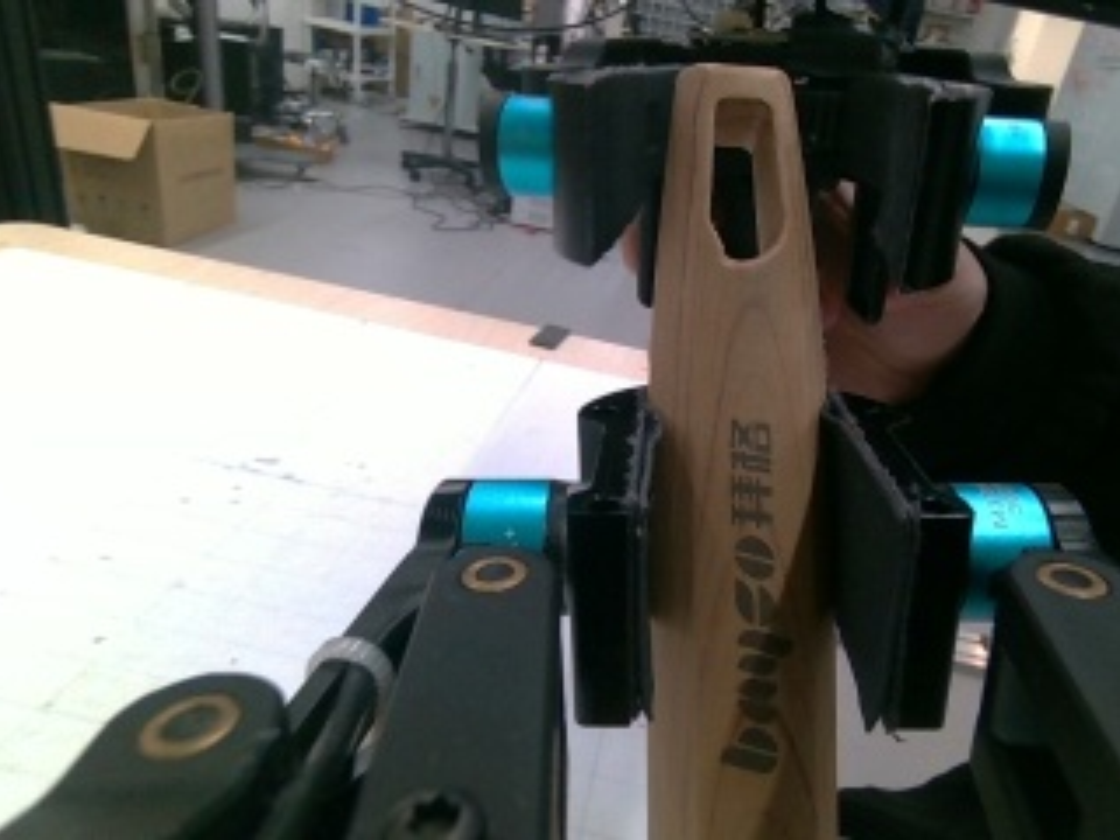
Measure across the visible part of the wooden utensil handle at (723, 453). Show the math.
Physical span ≈ 1.7 cm
Endpoints: (659, 453), (817, 453)
Apparent span = 817 - 659 = 158 px
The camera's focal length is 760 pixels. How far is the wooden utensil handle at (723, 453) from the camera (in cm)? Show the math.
Distance = focal length × physical span / apparent span = 760 × 1.7 / 158 = 8.2 cm
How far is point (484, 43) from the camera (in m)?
3.591
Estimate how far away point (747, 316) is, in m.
0.080
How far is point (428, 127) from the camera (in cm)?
390.6
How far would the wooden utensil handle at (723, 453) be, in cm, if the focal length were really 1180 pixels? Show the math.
Distance = focal length × physical span / apparent span = 1180 × 1.7 / 158 = 12.7 cm
